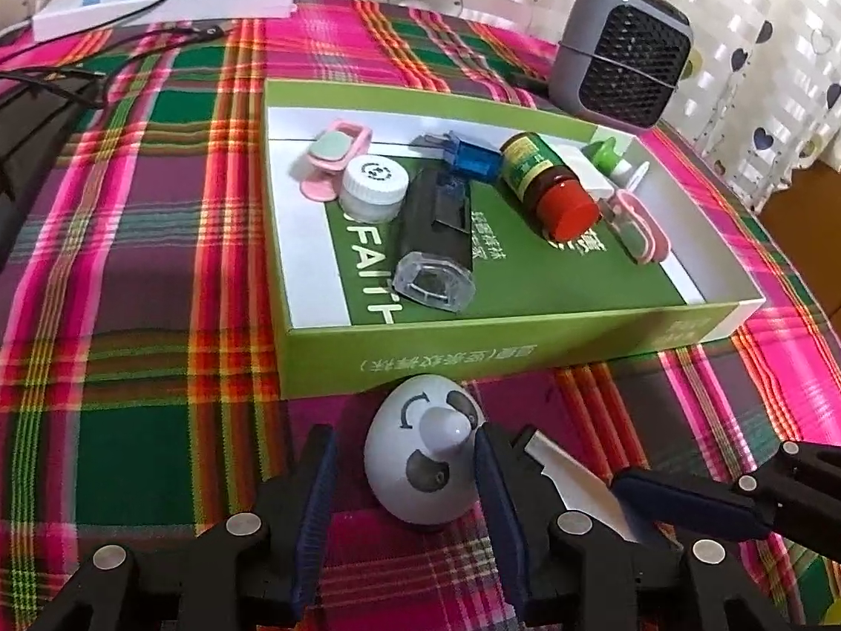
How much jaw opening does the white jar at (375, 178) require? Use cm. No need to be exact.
3 cm
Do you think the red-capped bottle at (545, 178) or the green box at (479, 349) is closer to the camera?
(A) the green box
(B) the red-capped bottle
(A) the green box
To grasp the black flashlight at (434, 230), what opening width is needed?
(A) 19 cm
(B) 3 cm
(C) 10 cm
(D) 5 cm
(B) 3 cm
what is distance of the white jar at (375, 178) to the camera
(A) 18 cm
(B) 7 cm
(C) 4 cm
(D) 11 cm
(A) 18 cm
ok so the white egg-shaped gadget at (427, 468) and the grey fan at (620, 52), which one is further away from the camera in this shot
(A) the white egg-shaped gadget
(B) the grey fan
(B) the grey fan
